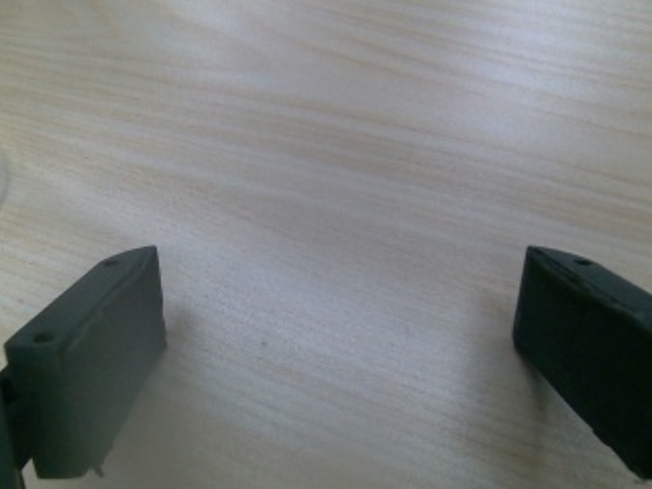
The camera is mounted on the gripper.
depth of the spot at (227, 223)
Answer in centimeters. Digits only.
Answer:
12.1
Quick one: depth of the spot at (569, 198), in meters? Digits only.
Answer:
0.131
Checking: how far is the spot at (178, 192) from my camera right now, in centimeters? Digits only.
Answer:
12.4
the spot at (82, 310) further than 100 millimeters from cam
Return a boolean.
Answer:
False
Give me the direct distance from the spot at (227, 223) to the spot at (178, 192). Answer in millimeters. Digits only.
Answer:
18
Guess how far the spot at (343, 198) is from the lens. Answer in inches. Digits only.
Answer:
5.0
